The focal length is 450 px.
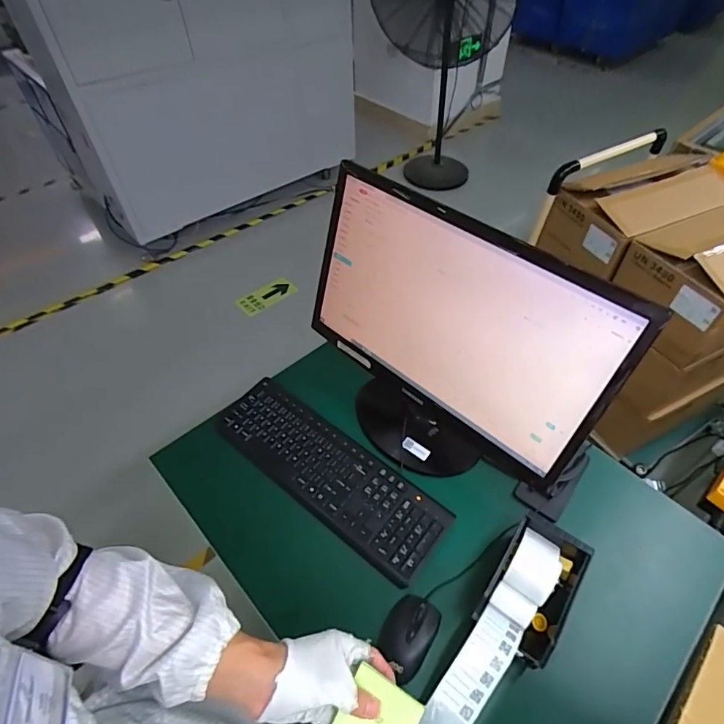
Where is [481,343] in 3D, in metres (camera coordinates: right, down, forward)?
(0.174, -0.027, 0.643)

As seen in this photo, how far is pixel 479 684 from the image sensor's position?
0.55 m

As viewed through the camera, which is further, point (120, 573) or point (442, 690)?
point (442, 690)

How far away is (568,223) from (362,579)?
111.5cm

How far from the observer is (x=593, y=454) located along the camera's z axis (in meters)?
0.79

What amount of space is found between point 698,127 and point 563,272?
153.4 cm

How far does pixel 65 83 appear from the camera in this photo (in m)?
2.20

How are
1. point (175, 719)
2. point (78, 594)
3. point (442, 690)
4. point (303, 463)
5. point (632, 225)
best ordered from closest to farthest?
point (78, 594) < point (175, 719) < point (442, 690) < point (303, 463) < point (632, 225)

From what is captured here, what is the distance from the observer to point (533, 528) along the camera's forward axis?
66.1 centimetres

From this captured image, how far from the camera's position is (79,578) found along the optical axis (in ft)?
1.39

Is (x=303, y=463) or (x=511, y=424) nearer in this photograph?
(x=511, y=424)

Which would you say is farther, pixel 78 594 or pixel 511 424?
pixel 511 424

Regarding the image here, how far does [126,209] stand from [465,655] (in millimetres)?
2637

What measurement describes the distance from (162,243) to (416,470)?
242.4cm

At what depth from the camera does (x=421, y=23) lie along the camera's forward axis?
2.19m

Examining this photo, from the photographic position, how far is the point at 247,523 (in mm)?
762

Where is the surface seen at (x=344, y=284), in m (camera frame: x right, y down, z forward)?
(-0.029, -0.136, 0.797)

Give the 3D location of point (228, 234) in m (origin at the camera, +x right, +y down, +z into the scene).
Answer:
(-0.795, -0.760, 2.751)

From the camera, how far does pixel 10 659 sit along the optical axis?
0.29 meters

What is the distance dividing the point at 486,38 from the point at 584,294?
7.880 ft

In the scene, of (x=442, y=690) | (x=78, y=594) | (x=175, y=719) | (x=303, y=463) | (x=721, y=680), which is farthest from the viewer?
(x=303, y=463)

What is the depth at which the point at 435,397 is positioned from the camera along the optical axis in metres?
0.72

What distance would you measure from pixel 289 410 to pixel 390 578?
34.1 cm
